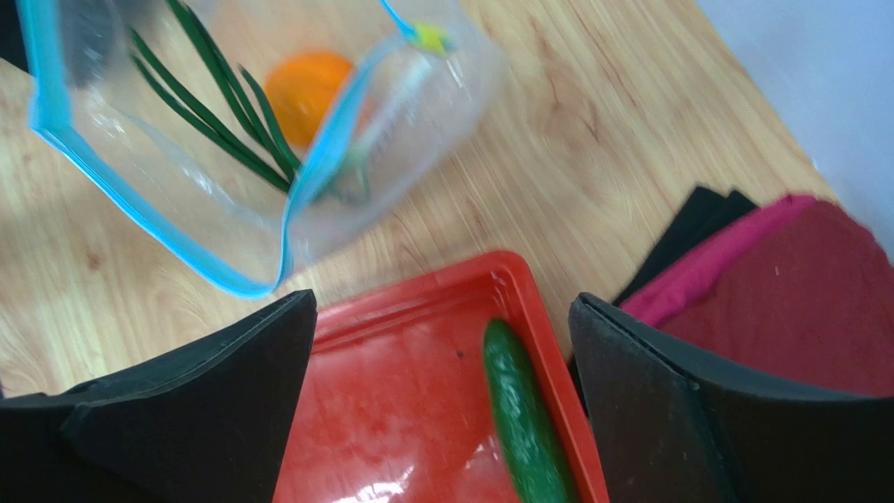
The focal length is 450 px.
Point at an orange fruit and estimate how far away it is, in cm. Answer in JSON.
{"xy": [306, 93], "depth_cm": 36.7}
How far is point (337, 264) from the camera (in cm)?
39.0
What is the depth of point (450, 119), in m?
0.40
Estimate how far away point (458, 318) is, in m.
0.37
